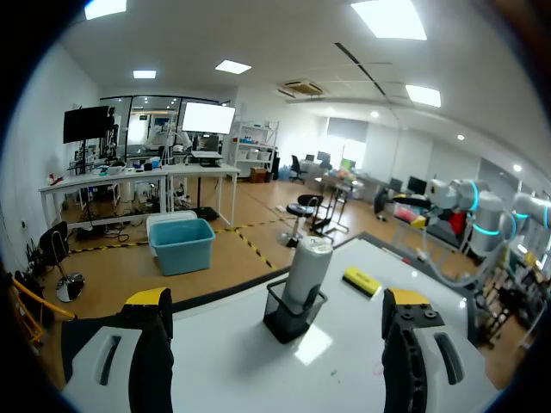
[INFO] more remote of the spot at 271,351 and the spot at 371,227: the spot at 371,227
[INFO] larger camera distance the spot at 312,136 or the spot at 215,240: the spot at 312,136
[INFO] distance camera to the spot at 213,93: 432 centimetres
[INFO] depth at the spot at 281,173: 527 centimetres
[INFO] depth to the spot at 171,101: 387 centimetres
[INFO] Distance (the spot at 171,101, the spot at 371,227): 606 centimetres
